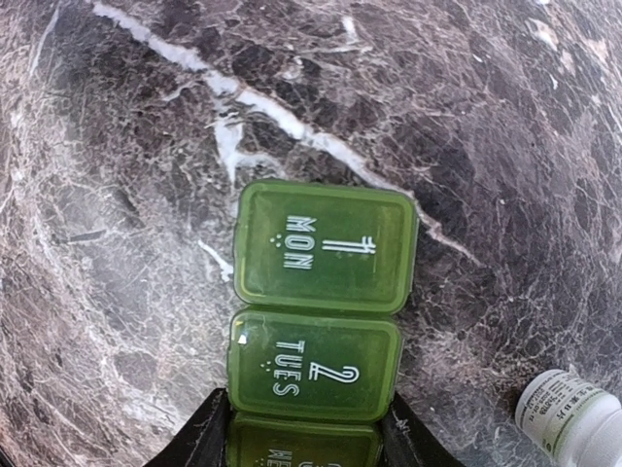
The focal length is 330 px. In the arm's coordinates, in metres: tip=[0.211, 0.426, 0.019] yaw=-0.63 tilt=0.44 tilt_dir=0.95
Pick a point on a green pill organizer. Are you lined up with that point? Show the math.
Green pill organizer: at (323, 247)
Going straight down, the gripper lands at: (303, 403)
Gap right in the picture ≈ 0.005 m
Gap up in the picture ≈ 0.049 m
Picture right, in the arm's axes = (cos(yaw), sin(yaw)) = (cos(-0.63), sin(-0.63)) = (0.808, -0.589)
Picture up, in the arm's axes = (-sin(yaw), cos(yaw)) = (0.589, 0.808)
Move = gap right * picture right + gap up * picture up = 0.005 * (0.808, -0.589) + 0.049 * (0.589, 0.808) = (0.033, 0.037) m
Goal = tip + move = (0.211, 0.426) + (0.033, 0.037) = (0.244, 0.463) m
Length of the move = sqrt(0.033^2 + 0.037^2) = 0.050 m
Lined up (within 0.02 m)? 0.050 >= 0.02, so no
